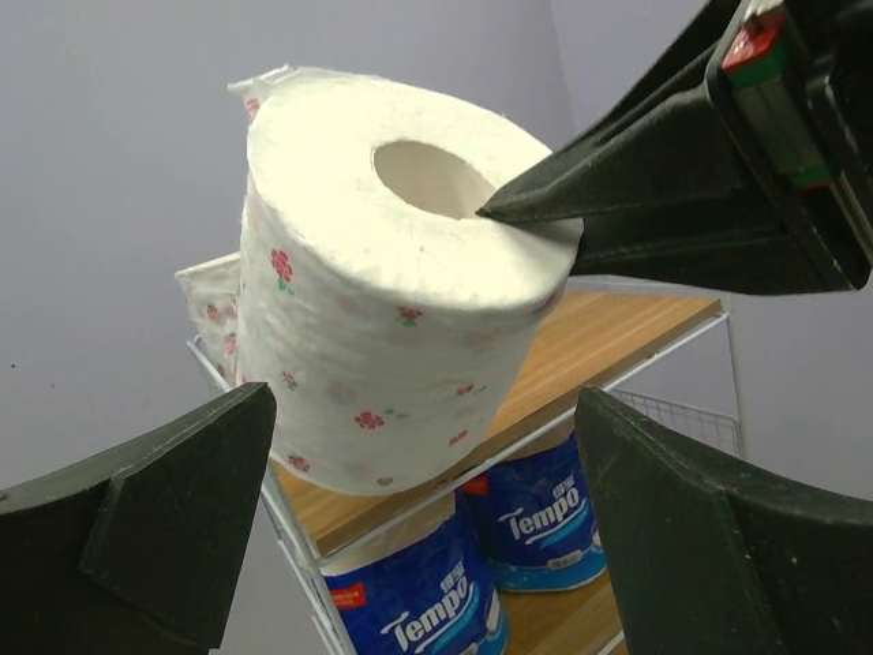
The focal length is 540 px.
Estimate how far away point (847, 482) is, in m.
0.56
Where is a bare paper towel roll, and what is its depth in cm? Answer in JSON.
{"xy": [392, 306], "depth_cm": 12.5}
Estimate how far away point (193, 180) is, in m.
0.48
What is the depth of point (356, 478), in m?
0.19
